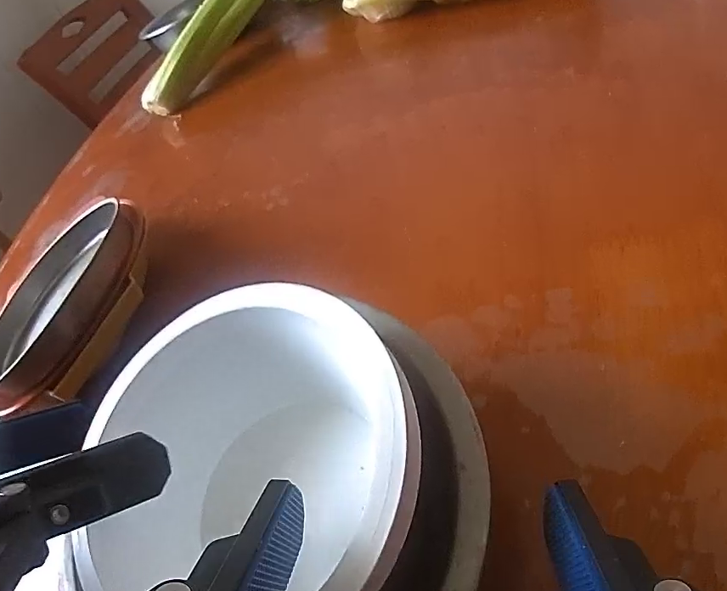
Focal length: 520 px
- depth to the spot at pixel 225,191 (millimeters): 333
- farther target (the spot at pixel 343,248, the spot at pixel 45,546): spot at pixel 343,248
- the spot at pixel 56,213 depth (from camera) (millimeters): 461
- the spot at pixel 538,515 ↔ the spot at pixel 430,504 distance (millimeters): 58
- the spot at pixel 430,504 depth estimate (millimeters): 106
